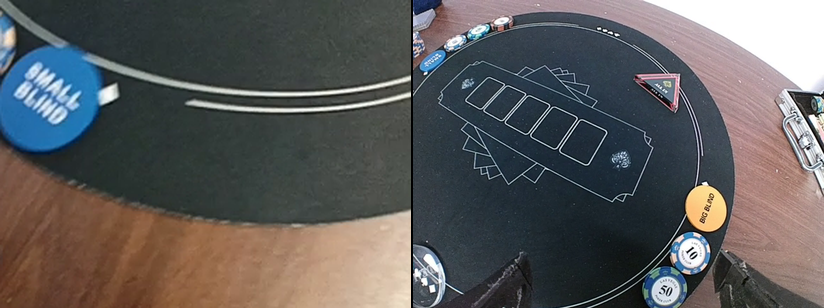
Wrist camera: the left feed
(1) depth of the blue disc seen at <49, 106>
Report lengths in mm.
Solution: 199 millimeters
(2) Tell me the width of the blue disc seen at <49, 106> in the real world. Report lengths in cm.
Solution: 4.8 centimeters
